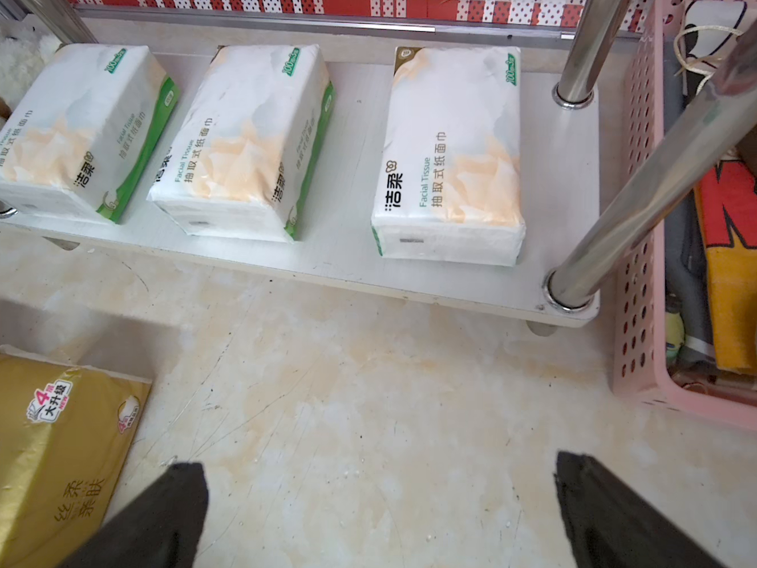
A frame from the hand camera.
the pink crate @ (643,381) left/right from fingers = Right 16 cm.
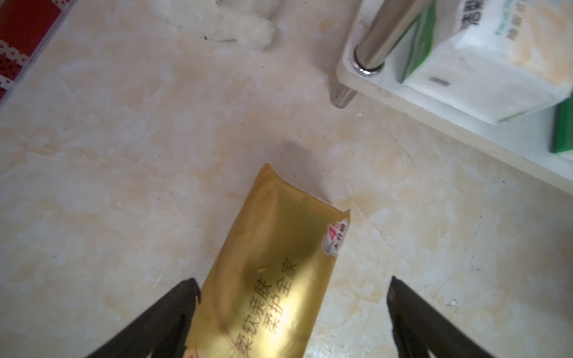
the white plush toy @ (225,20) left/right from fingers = Left 5 cm.
